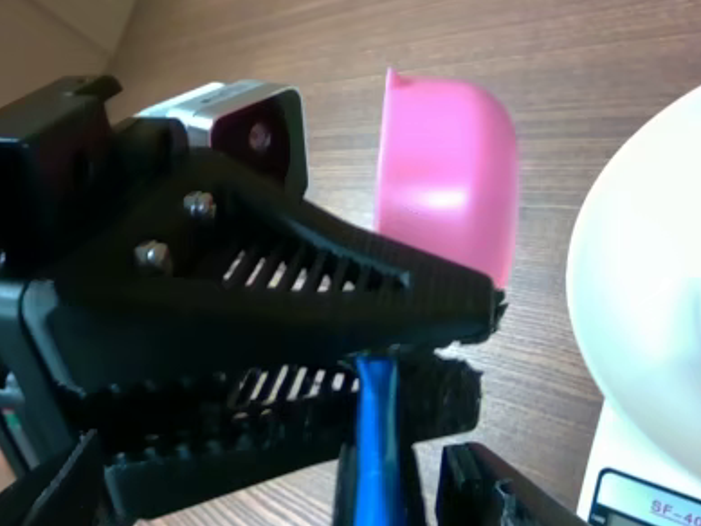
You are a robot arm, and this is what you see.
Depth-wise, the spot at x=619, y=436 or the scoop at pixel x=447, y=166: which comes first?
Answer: Between the spot at x=619, y=436 and the scoop at pixel x=447, y=166, the one closer to the camera is the scoop at pixel x=447, y=166.
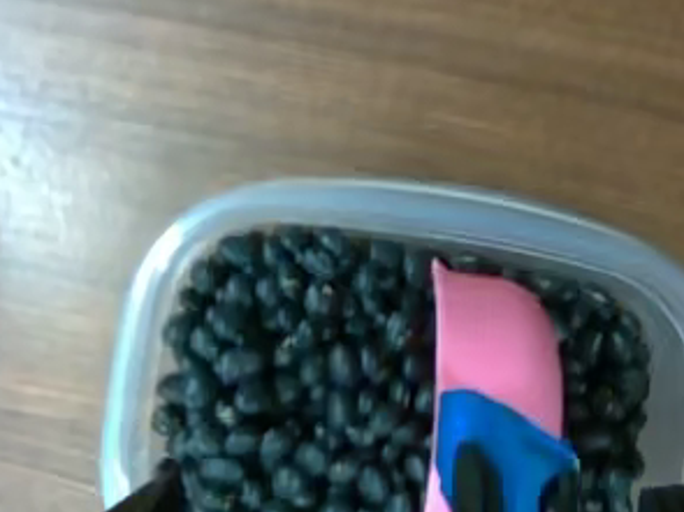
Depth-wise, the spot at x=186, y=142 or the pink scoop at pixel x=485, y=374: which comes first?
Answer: Between the spot at x=186, y=142 and the pink scoop at pixel x=485, y=374, the one closer to the camera is the pink scoop at pixel x=485, y=374.
